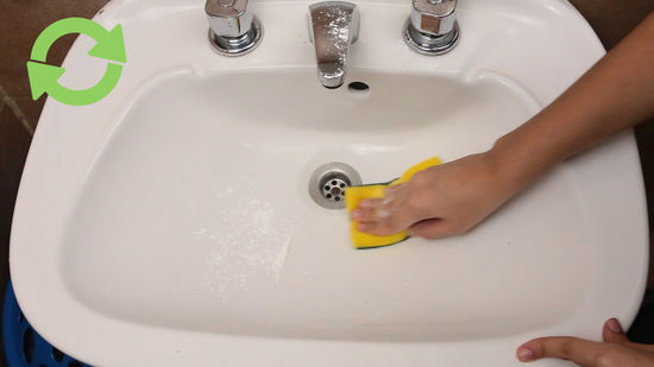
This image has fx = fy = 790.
1. What's the distance from my viewpoint to the chrome faucet base plate located at column 431, row 40? [cm] A rough figure will do. Reply in plain English.
Somewhere near 72 cm.
2. Camera-to-yellow sponge range? [cm] A rough figure will do. Reply in plain English.
The depth is 75 cm.
3. I need to know if the drain strainer is closer than 120 cm to the camera. Write 1 for yes and 0 for no.
1
4. What's the distance from my viewpoint to the point at column 354, row 170? [cm] A rough figure will do. Reply in plain English.
79 cm.
5. How far is it from the yellow sponge located at column 375, row 194 over to the chrome faucet base plate located at column 431, row 40? [cm] A rough figure will do. Reply in plain English.
approx 15 cm
6. In this picture, how far from the camera is the point at column 422, row 225? [cm] A rough figure will do. Reply in plain English.
The depth is 72 cm.
7. If I'm looking through this camera, how far away is the point at column 523, row 68? [cm] A rough figure will do. Reply in plain English.
It's about 72 cm away.
